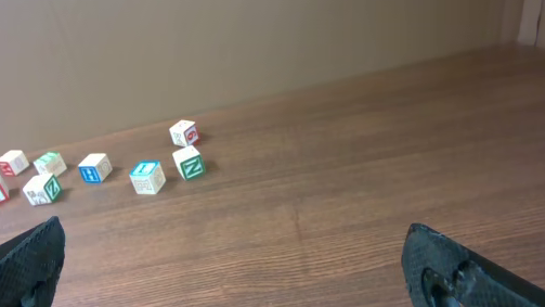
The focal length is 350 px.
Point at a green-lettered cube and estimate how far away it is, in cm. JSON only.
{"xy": [187, 156], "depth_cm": 45.3}
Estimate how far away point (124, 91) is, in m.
0.61
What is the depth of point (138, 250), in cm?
36.0
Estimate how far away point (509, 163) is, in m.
0.35
